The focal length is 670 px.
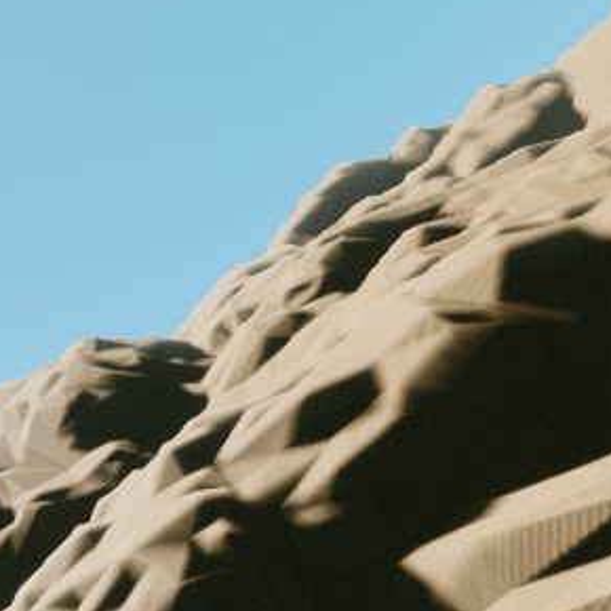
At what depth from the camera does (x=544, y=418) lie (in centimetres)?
607

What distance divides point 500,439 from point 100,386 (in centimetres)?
1296

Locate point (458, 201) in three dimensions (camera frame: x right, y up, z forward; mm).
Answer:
(3306, 2139, 14625)

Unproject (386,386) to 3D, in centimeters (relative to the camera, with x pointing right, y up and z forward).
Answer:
(85, -88, 690)

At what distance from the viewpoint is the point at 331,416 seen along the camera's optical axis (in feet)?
23.9

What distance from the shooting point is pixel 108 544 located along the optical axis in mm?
8127

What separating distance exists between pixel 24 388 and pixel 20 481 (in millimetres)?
5845

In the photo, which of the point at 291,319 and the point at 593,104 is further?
the point at 593,104

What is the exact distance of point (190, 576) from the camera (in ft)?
21.8

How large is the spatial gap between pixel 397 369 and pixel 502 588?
2.56 m

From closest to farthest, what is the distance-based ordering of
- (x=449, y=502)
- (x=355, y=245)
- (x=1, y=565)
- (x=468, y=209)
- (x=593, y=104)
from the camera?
(x=449, y=502), (x=1, y=565), (x=468, y=209), (x=355, y=245), (x=593, y=104)

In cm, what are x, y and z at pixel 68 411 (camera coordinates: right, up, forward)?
(-572, -270, 1662)

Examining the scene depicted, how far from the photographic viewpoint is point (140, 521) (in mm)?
7924

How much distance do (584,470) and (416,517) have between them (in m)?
1.77

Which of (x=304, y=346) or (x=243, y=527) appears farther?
(x=304, y=346)

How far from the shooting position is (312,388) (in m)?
7.39

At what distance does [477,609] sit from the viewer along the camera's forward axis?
5055mm

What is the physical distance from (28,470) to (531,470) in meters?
12.4

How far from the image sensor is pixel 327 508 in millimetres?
6507

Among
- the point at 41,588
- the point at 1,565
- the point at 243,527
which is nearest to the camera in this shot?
the point at 243,527

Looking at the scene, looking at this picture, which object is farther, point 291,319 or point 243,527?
point 291,319

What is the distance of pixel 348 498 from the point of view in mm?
6496

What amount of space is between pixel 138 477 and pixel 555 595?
7.12m
